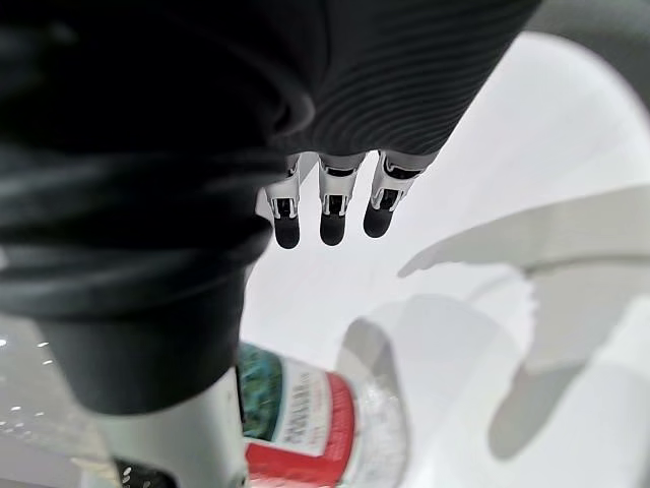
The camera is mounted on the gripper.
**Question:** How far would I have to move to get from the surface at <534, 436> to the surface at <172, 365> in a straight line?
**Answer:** My estimate is 0.182 m.

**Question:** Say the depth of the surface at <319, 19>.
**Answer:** Depth: 0.044 m.

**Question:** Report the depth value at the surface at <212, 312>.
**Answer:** 0.061 m, roughly.

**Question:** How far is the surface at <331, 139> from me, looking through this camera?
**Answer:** Around 0.077 m.

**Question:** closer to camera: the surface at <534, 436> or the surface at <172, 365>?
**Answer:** The surface at <172, 365> is the nearer one.

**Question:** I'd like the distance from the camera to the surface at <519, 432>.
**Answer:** Roughly 0.158 m from the viewpoint.

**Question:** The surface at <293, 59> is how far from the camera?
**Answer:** Looks like 0.047 m.

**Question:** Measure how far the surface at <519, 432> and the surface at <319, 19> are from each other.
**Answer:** Around 0.198 m.

